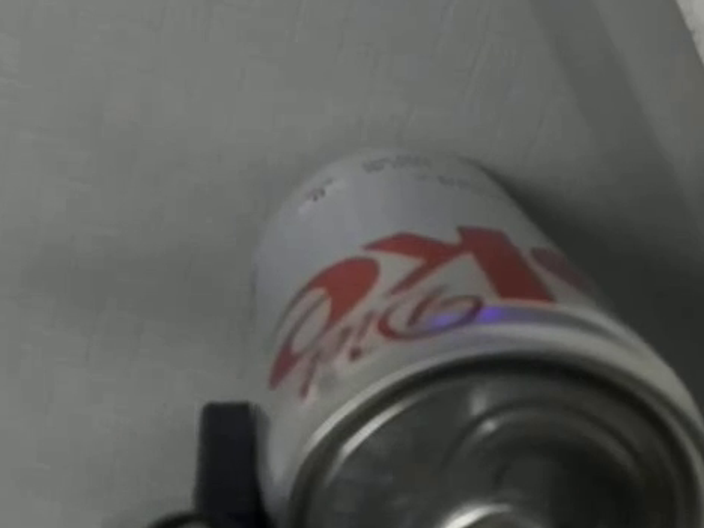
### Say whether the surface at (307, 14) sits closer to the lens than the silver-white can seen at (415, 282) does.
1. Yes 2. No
2. No

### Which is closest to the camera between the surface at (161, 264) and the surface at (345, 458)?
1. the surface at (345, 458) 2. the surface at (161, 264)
1. the surface at (345, 458)

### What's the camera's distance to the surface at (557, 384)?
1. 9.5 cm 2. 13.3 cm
2. 13.3 cm

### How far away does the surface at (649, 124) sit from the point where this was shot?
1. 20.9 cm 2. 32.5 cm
1. 20.9 cm

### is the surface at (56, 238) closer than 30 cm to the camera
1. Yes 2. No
1. Yes

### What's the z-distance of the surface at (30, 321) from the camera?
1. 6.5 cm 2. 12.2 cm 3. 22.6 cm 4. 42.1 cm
3. 22.6 cm

